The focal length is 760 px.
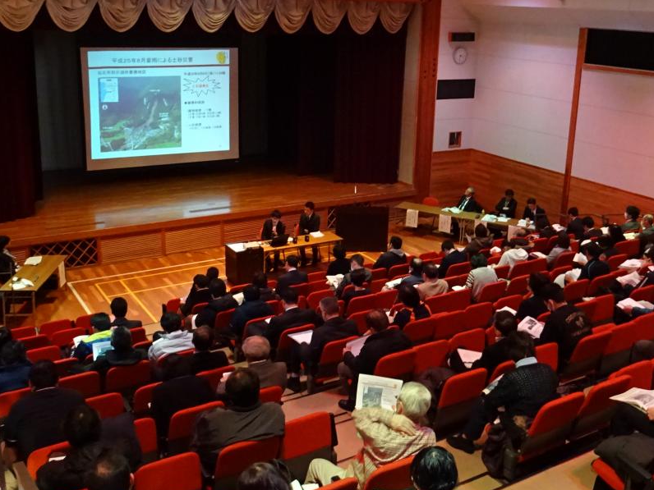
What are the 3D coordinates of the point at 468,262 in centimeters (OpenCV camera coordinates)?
(169, 20, 893)

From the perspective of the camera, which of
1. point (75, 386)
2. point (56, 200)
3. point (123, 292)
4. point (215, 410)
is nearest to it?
point (215, 410)

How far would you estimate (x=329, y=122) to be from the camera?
49.6ft

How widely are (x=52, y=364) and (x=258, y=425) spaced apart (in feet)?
6.18

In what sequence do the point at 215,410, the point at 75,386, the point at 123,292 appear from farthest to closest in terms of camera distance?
1. the point at 123,292
2. the point at 75,386
3. the point at 215,410

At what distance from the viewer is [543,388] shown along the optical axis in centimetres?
442

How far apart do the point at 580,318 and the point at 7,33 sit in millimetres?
9557

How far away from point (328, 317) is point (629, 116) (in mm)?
8020

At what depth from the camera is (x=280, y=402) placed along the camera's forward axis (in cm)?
493

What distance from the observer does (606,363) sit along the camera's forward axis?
5620mm

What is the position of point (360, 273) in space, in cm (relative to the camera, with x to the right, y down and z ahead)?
(35, 29, 790)

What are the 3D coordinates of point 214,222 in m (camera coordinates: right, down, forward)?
(-1.80, -0.38, 12.43)

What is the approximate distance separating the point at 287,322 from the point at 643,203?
7945 millimetres

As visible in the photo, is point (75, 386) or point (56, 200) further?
point (56, 200)

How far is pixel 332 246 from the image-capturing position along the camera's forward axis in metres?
12.4

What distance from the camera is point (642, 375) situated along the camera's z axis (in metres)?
4.64

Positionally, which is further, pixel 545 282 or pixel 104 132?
pixel 104 132

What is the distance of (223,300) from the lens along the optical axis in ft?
24.8

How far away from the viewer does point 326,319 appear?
21.2ft

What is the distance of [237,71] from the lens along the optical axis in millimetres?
13931

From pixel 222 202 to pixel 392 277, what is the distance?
5290mm

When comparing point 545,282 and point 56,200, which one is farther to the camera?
point 56,200

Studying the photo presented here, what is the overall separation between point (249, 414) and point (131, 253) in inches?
322
